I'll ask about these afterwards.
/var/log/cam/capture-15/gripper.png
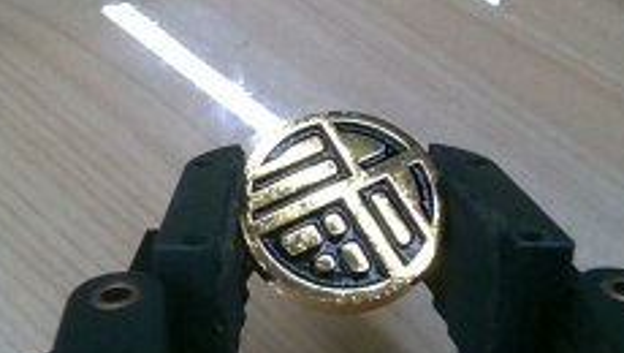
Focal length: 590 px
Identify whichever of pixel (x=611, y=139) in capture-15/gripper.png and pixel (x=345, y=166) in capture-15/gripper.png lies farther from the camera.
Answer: Pixel (x=611, y=139) in capture-15/gripper.png, I'd say.
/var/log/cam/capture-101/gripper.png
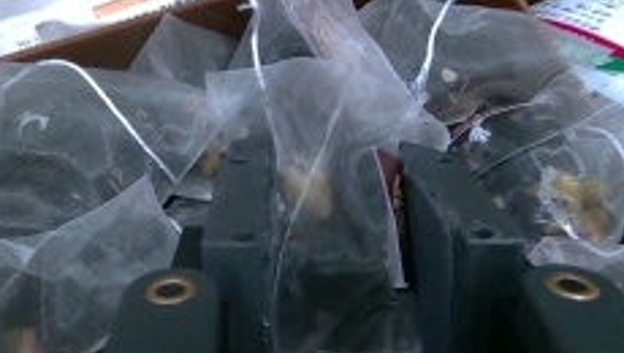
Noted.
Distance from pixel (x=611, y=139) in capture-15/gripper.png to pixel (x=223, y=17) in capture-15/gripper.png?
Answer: 4.3 in
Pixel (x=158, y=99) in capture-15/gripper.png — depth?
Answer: Estimated at 6.2 in.
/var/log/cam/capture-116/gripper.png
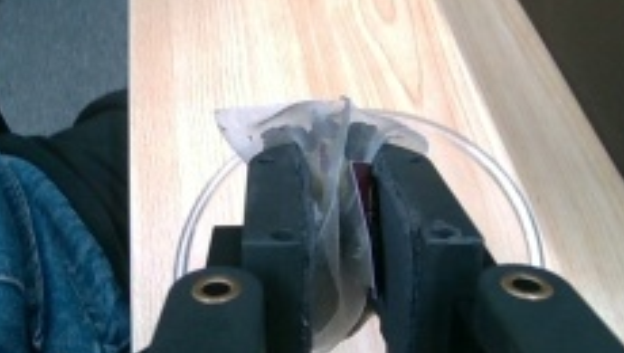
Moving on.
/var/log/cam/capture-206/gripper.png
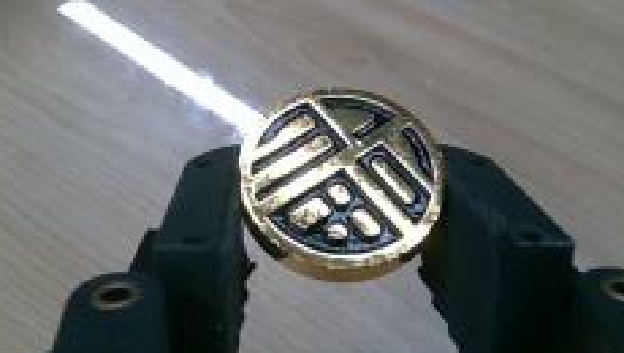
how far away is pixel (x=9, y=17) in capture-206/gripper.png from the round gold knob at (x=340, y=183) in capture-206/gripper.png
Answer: approx 8.1 in
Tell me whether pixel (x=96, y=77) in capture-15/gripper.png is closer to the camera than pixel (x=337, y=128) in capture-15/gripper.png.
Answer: No.
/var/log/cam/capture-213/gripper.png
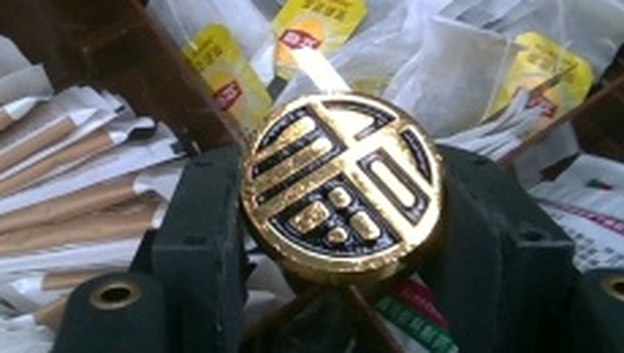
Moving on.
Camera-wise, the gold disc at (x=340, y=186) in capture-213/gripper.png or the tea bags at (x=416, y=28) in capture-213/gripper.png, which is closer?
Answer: I'd say the gold disc.
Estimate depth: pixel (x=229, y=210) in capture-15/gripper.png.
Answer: 3.2 in from the camera.
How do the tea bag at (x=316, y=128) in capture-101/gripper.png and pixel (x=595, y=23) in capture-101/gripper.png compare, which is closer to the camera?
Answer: The tea bag at (x=316, y=128) in capture-101/gripper.png, I think.
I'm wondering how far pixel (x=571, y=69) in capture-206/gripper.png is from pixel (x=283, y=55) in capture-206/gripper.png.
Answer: About 4.4 in.
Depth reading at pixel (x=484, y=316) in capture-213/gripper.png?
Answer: The camera is 3.1 in from pixel (x=484, y=316) in capture-213/gripper.png.
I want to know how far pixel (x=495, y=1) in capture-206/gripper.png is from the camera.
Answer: 9.9 in.
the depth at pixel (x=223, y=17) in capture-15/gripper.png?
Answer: Maybe 6.6 in.
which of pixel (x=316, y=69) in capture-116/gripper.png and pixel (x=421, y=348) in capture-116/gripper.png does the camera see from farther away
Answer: Probably pixel (x=316, y=69) in capture-116/gripper.png.
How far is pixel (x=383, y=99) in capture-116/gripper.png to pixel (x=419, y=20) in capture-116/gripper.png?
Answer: I'd say 1.9 in.
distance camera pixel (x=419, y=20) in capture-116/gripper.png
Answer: The camera is 10.6 in from pixel (x=419, y=20) in capture-116/gripper.png.
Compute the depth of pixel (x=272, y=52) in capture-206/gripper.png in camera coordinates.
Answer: Depth: 9.1 in.
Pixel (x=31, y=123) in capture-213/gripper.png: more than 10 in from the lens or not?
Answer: No.
